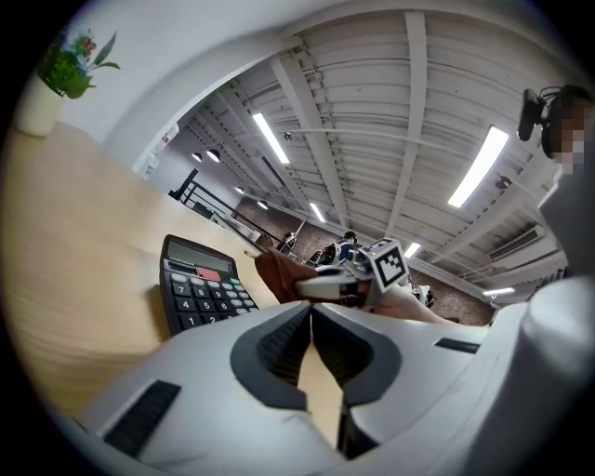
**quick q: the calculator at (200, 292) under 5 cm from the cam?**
no

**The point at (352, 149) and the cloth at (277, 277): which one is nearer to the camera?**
The cloth at (277, 277), I think.

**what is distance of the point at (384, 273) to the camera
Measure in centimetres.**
About 19.6 cm.

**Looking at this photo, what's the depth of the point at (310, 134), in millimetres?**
The camera is 2150 mm from the point at (310, 134).

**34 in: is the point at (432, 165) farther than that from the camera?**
yes

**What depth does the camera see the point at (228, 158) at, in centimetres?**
About 487.3 cm from the camera.

